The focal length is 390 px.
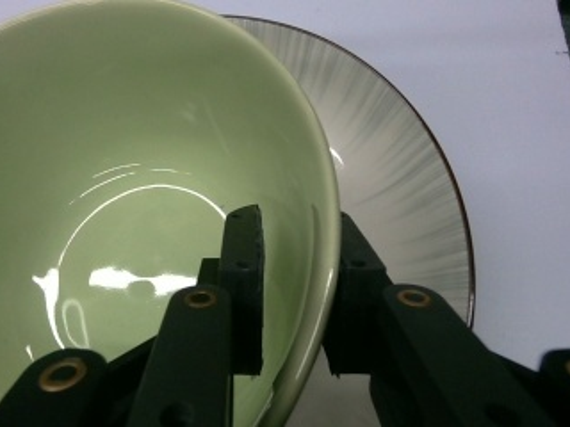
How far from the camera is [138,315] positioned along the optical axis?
109 millimetres

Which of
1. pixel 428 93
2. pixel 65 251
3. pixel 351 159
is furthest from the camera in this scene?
pixel 428 93

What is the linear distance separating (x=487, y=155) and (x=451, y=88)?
3.1 cm

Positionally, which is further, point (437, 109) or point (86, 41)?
point (437, 109)

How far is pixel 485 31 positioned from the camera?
165 millimetres

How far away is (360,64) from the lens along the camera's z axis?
12.9cm

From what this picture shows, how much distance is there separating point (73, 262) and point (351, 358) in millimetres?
90

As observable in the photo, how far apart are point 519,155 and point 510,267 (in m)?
0.042

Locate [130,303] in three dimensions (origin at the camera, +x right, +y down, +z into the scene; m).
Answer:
(-0.045, 0.027, 0.110)

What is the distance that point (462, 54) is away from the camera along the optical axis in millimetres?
162

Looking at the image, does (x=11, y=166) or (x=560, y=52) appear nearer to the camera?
(x=11, y=166)

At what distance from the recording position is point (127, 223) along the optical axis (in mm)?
119

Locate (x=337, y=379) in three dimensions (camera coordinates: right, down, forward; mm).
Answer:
(15, 49, 116)

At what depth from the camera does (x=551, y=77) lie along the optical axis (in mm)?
154

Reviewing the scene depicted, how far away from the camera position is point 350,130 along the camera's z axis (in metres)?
0.135

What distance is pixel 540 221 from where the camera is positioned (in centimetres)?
13.5

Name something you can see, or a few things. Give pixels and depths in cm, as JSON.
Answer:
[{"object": "green bowl", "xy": [81, 221], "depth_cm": 11.8}, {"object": "pale ribbed plate", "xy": [399, 178], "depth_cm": 12.5}]

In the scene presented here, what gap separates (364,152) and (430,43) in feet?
0.224
